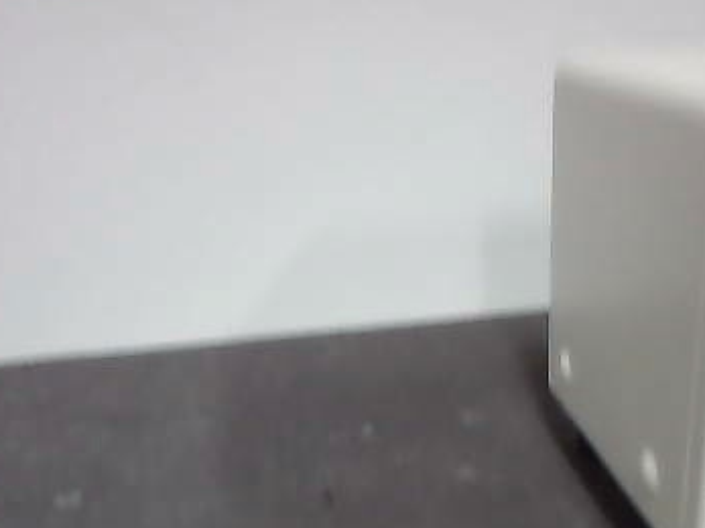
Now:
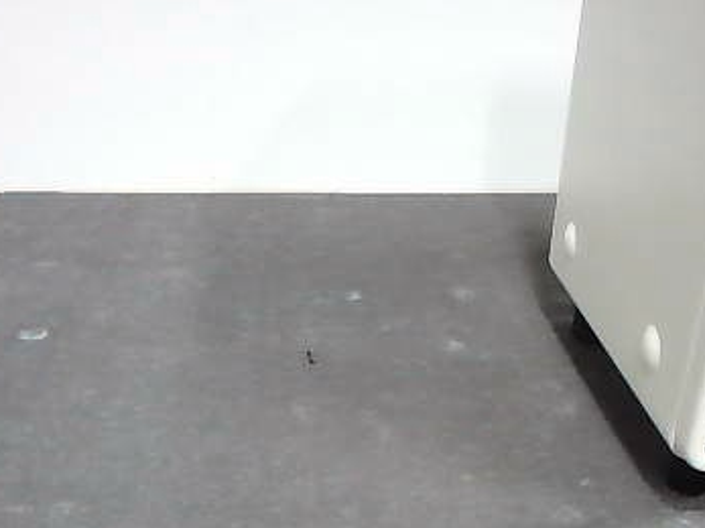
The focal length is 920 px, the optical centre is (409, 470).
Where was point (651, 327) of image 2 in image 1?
[647, 450]
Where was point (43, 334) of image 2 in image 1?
[76, 497]
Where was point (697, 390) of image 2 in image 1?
[696, 511]
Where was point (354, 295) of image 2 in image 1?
[368, 430]
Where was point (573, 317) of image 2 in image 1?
[577, 437]
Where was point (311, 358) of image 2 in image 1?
[330, 498]
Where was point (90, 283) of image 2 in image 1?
[117, 442]
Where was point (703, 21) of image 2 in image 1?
[660, 178]
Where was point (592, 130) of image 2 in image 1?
[573, 267]
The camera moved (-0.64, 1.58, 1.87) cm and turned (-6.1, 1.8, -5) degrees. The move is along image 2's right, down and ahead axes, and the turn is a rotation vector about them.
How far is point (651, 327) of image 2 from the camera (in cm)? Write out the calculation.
Match in image 1: (647, 450)
Lens distortion: small
Corrected for the turn = (647, 450) rotated by (6.1, -1.8, 5) degrees = (623, 372)
Shift in y = 372 - 327 = 45 px
Pixels from centre = 372 - 470 = -98 px
Depth = (focal length * move down - pixels from centre * move ahead) / shift = (920 * 1.58 - (-98) * 1.87) / 45 = (1453.6 - (-183.26)) / 45 = 1636.86 / 45 = 36.4 cm
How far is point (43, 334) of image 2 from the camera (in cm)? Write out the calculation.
Match in image 1: (76, 497)
Lens distortion: small
Corrected for the turn = (76, 497) rotated by (6.1, -1.8, 5) degrees = (45, 368)
Shift in y = 368 - 334 = 34 px
Pixels from centre = 368 - 470 = -102 px
Depth = (focal length * move down - pixels from centre * move ahead) / shift = (920 * 1.58 - (-102) * 1.87) / 34 = (1453.6 - (-190.74)) / 34 = 1644.34 / 34 = 48.4 cm
